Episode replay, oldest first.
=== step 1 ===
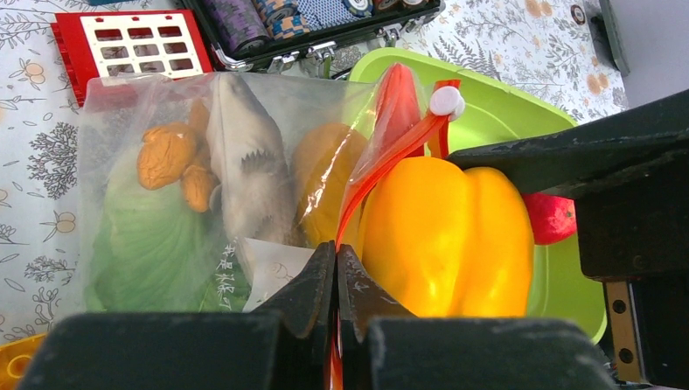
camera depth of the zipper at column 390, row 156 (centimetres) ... 15.2
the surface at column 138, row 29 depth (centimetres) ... 29.0
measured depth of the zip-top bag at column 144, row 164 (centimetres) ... 20.0
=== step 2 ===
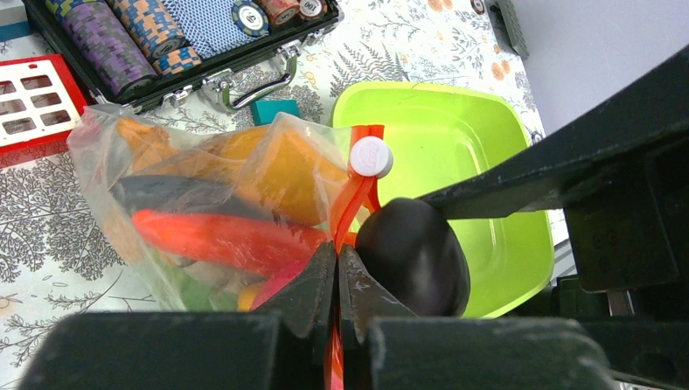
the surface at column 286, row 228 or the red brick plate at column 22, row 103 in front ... surface at column 286, row 228
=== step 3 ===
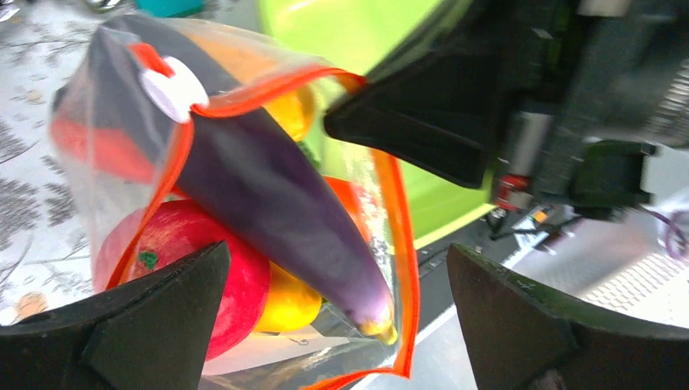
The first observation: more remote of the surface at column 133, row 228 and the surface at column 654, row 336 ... surface at column 133, row 228
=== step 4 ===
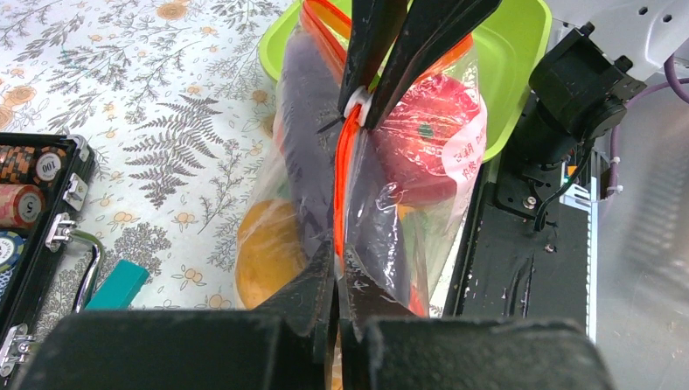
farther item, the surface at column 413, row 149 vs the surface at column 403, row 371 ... surface at column 413, row 149
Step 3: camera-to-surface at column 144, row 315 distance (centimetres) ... 8.6
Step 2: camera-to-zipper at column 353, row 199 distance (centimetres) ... 14.2
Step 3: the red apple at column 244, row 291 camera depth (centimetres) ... 16.9
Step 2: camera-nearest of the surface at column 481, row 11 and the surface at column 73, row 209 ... surface at column 73, row 209
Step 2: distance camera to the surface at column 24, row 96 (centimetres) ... 26.5
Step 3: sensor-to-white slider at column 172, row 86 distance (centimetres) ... 10.8
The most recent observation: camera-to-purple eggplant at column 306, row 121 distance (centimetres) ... 18.4
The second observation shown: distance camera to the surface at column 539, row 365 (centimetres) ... 3.1
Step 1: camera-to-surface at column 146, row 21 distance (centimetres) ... 29.3
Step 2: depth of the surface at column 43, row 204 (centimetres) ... 28.3
